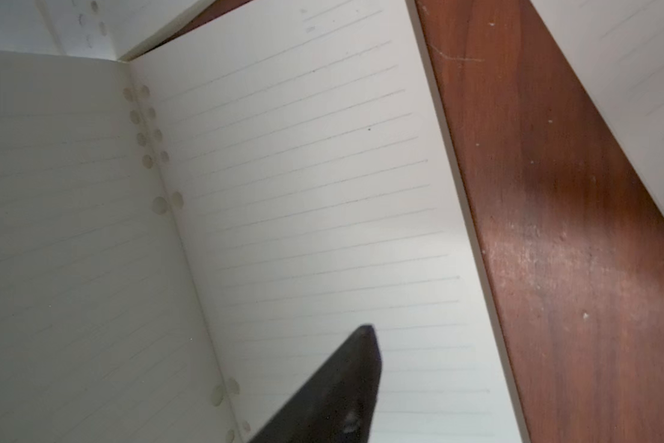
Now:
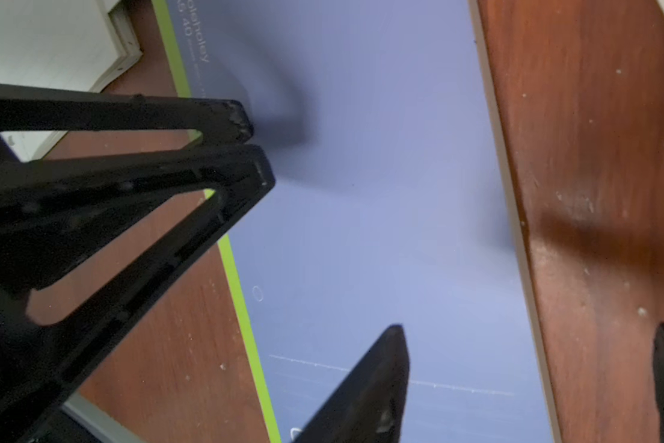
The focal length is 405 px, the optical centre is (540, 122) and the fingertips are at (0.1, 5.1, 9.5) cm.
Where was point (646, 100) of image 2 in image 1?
[573, 143]
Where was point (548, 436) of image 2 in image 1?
[516, 437]
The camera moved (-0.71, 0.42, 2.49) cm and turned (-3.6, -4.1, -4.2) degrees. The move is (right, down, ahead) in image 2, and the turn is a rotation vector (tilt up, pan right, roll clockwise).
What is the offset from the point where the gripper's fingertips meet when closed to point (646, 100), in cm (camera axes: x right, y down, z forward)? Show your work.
Match in image 1: (573, 143)
Lens distortion: small
With the camera's turn undone = (573, 143) rotated by (3.6, 4.1, 4.2) degrees = (602, 121)
Shift in x = 602 - 646 = -44 px
Pixels from centre = 602 - 540 = 62 px
Depth = (focal length * move right - pixels from centre * move ahead) / shift = (405 * (-0.71) - 62 * 2.49) / (-44) = (-287.55 - 154.38) / (-44) = -441.93 / (-44) = 10.0 cm
Right of the camera = (x - centre x) * depth / focal length = (646 - 540) * 10.0 / 405 = 2.6 cm
Down from the camera = (y - centre y) * depth / focal length = (100 - 122) * 10.0 / 405 = -0.5 cm
Offset = (right, down, depth) - fingertips = (2.6, -0.5, 10.0) - (0.1, 5.1, 9.5) = (2.5, -5.6, 0.5) cm
Between the fingers? no
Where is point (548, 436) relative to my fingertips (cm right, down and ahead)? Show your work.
Match in image 1: (516, 437)
Lens distortion: small
With the camera's turn undone = (516, 437) rotated by (3.6, 4.1, 4.2) degrees = (524, 396)
Shift in y = 396 - 436 = -40 px
Pixels from centre = 396 - 122 = 274 px
Depth = (focal length * move down - pixels from centre * move ahead) / shift = (405 * 0.42 - 274 * 2.49) / (-40) = (170.1 - 682.26) / (-40) = -512.16 / (-40) = 12.8 cm
Right of the camera ≈ 0.3 cm
Down from the camera ≈ 9.3 cm
Offset = (right, down, depth) - fingertips = (0.3, 9.3, 12.8) - (0.1, 5.1, 9.5) = (0.2, 4.2, 3.3) cm
Between the fingers? no
